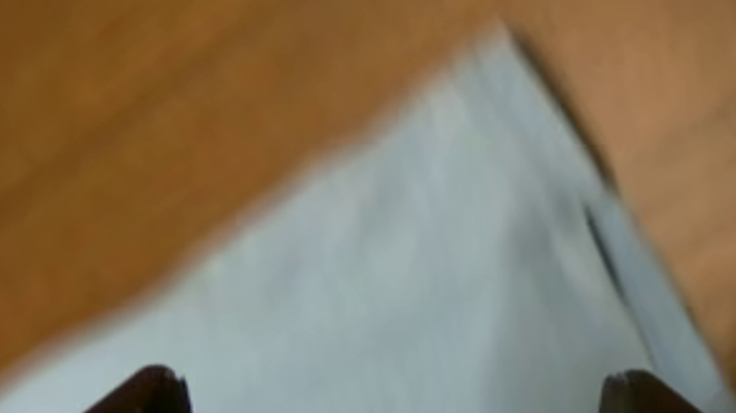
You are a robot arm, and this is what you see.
Is the distance from the camera to pixel (234, 95) greater than the distance to pixel (536, 219)?
[1] Yes
[2] No
1
Along the viewing direction, how far away is pixel (211, 3)?
[1] 222 millimeters
[2] 42 millimeters
[3] 74 millimeters
[4] 128 millimeters
1
the depth at pixel (232, 140)?
[1] 218 millimeters
[2] 390 millimeters
[3] 701 millimeters
1
is pixel (209, 130) further away than 350 millimeters from cam
[1] Yes
[2] No
2
Give the depth of pixel (194, 328) relative to the camera.
[1] 221 millimeters
[2] 1023 millimeters
[3] 2201 millimeters
[4] 475 millimeters
1
Find the depth of pixel (135, 214).
[1] 67 millimeters
[2] 125 millimeters
[3] 428 millimeters
[4] 231 millimeters
4
I'd like to know the distance between pixel (536, 219) and pixel (211, 3).
[1] 51 millimeters
[2] 25 millimeters
[3] 107 millimeters
[4] 223 millimeters
3
